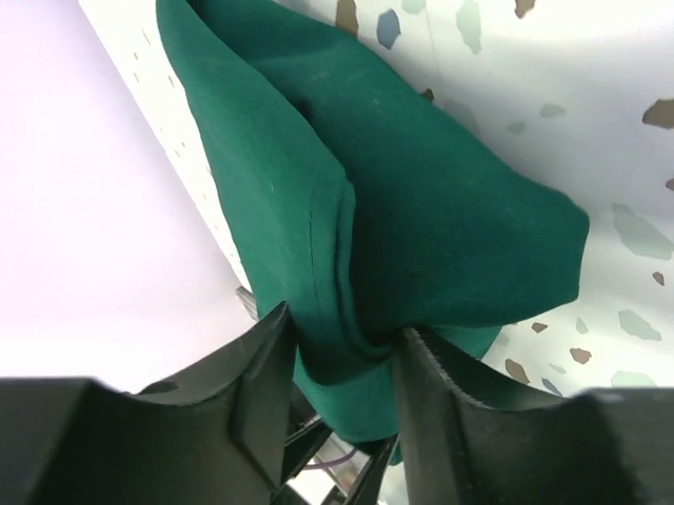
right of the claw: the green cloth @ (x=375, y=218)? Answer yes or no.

yes

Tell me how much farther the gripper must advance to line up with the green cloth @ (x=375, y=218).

~1.9 centimeters

